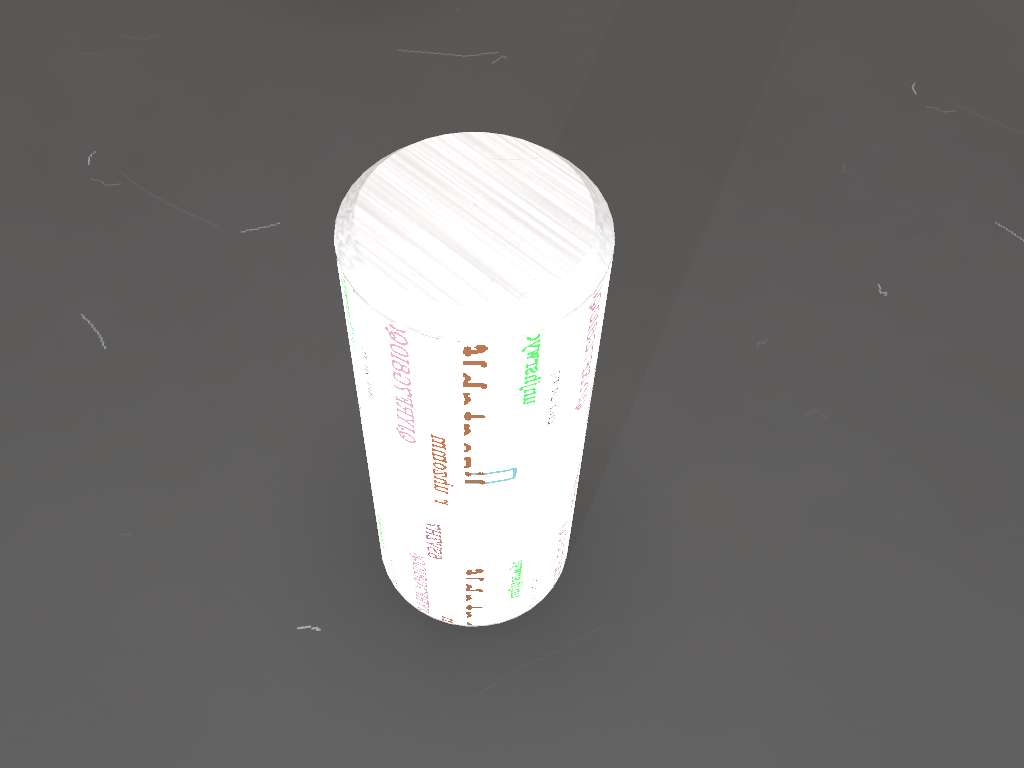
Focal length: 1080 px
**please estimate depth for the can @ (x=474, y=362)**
19.5 centimetres.

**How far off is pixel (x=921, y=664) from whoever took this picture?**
It's 29.3 centimetres away.

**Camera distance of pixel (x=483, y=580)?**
26.9 centimetres from the camera.

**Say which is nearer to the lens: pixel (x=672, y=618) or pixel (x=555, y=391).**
That would be pixel (x=555, y=391).

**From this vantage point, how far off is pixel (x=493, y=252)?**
I'd say 19.6 centimetres.

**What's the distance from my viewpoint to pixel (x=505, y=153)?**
I'd say 21.1 centimetres.

